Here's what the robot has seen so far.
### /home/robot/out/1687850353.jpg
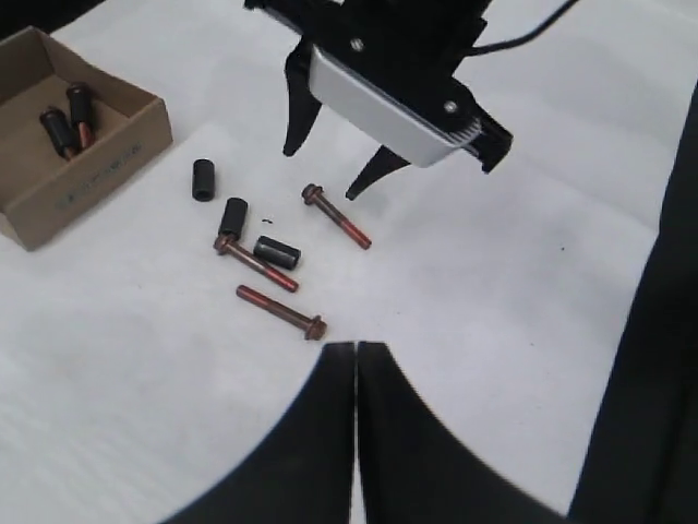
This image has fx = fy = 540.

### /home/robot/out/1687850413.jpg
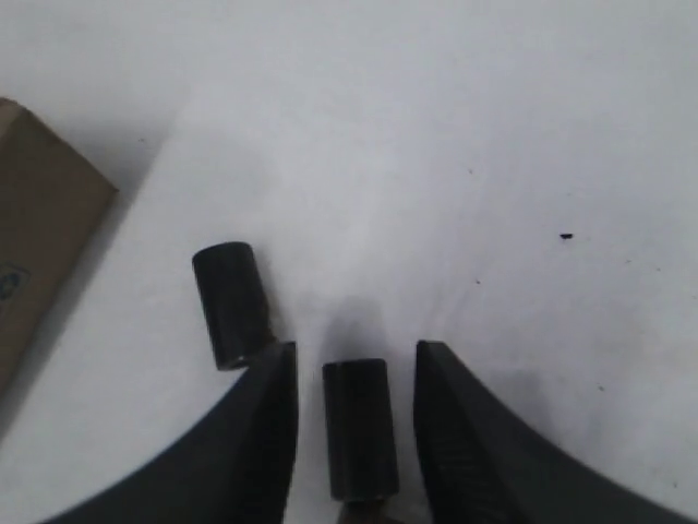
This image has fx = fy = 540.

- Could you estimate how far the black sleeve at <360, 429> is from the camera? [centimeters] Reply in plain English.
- About 14.1cm.
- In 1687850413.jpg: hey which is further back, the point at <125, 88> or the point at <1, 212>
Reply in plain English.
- I think the point at <125, 88>.
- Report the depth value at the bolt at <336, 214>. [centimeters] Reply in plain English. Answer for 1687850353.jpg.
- Approximately 44.6cm.
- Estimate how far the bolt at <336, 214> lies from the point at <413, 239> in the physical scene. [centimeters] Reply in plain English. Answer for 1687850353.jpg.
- approx 6.9cm
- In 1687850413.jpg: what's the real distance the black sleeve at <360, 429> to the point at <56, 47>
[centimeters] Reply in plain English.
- I get 16.7cm.
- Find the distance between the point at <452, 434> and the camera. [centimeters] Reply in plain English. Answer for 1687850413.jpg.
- 8.6cm from the camera.
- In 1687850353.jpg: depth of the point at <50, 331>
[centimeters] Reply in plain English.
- 36.9cm or so.
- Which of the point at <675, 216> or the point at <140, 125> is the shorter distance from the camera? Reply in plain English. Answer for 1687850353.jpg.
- The point at <140, 125> sits closer.
